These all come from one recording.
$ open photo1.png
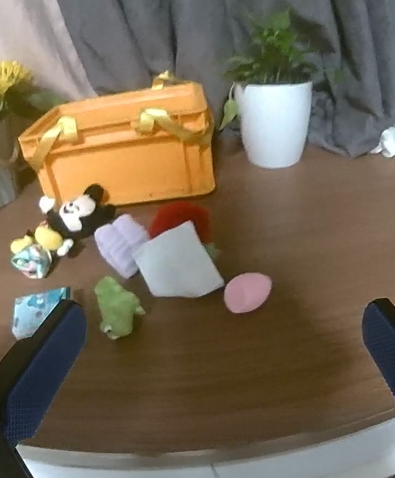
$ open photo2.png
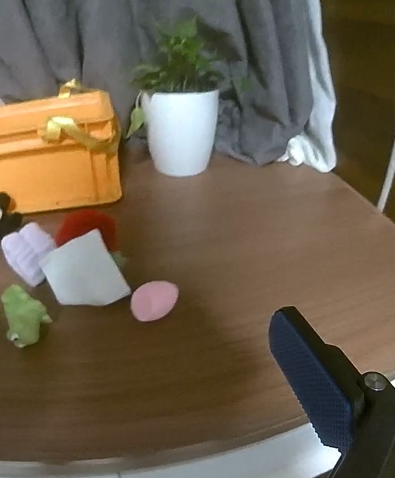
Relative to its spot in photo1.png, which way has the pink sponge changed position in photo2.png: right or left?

left

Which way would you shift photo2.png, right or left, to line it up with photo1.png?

right

